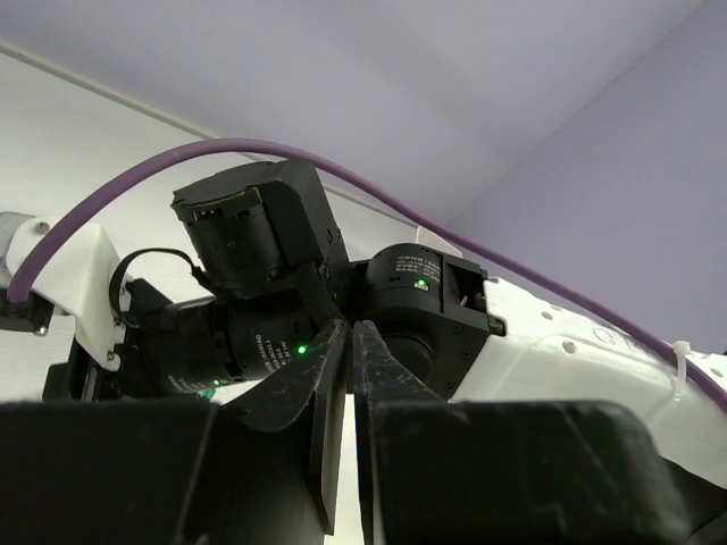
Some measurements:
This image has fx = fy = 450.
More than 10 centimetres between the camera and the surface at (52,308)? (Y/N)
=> Y
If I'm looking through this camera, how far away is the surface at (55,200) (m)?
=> 0.412
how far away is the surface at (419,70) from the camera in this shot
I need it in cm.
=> 71.4
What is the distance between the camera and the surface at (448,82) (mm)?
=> 749
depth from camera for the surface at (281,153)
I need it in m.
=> 0.228
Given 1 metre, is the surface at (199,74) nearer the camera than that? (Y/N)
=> Y
